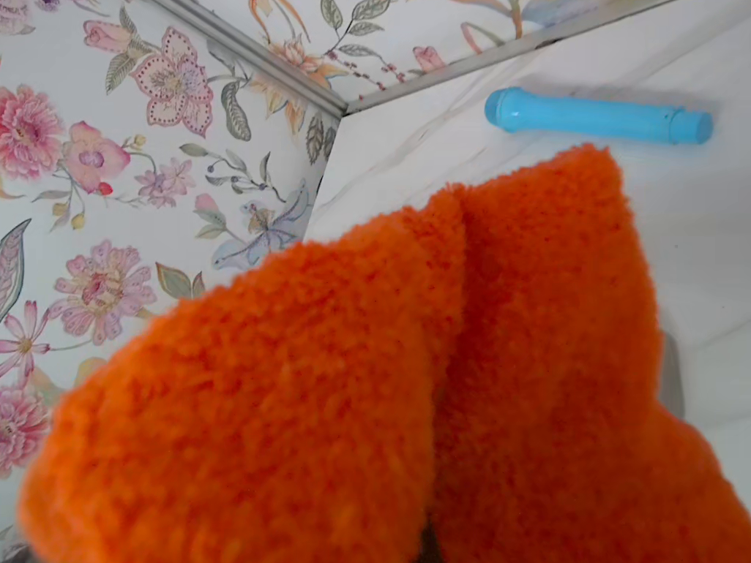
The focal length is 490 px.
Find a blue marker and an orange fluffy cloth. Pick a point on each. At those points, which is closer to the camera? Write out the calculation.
Blue marker: at (518, 110), depth: about 54.0 cm
Orange fluffy cloth: at (308, 356), depth: about 6.3 cm
Depths: 6.3 < 54.0
Answer: orange fluffy cloth
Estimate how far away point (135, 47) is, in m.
0.834
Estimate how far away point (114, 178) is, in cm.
81.4
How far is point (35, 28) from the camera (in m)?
0.755
